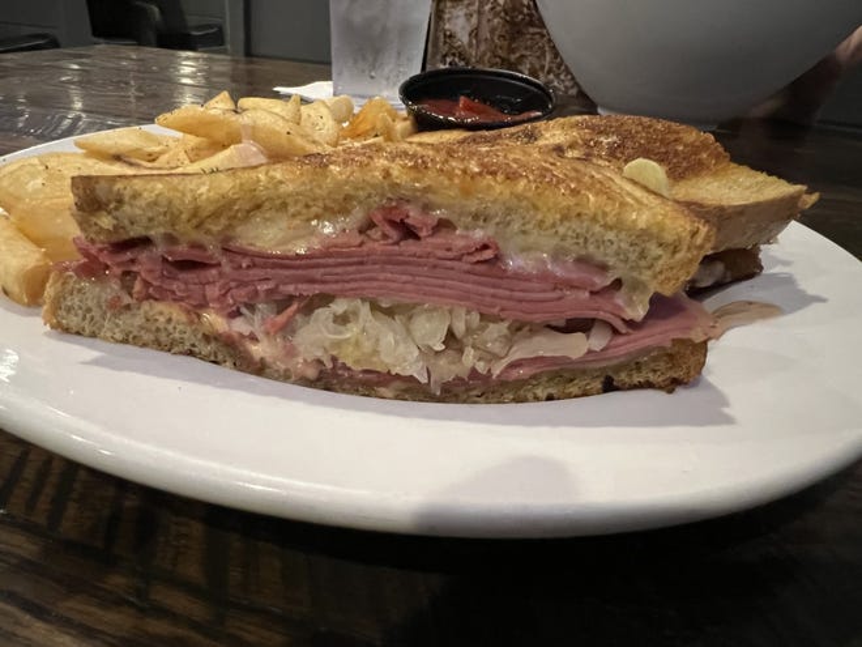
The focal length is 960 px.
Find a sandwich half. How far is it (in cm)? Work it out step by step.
Position in the image: (399, 273)
Edge pixels: (64, 263), (712, 320)
Span in pixels = √((712 - 64)² + (320 - 263)²) = 651 px
Physical span ≈ 14.1 cm
Depth = focal length · physical span / span in pixels = 960 · 14.1 / 651 = 20.8 cm
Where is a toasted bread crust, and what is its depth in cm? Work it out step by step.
Position in the image: (205, 345)
Edge pixels: (43, 314), (686, 382)
Span in pixels = √((686 - 43)² + (382 - 314)²) = 647 px
Physical span ≈ 14.3 cm
Depth = focal length · physical span / span in pixels = 960 · 14.3 / 647 = 21.2 cm
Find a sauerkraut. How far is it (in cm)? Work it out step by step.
Position in the image: (419, 339)
Edge pixels: (247, 320), (602, 344)
Span in pixels = √((602 - 247)² + (344 - 320)²) = 356 px
Physical span ≈ 7.8 cm
Depth = focal length · physical span / span in pixels = 960 · 7.8 / 356 = 21.0 cm
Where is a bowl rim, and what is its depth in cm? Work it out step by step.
Position in the image: (466, 73)
Edge pixels: (399, 94), (555, 97)
Span in pixels = √((555 - 399)² + (97 - 94)²) = 156 px
Physical span ≈ 5.8 cm
Depth = focal length · physical span / span in pixels = 960 · 5.8 / 156 = 35.7 cm
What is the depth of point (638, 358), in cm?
21.0
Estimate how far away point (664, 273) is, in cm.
20.4
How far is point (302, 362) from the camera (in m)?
0.21
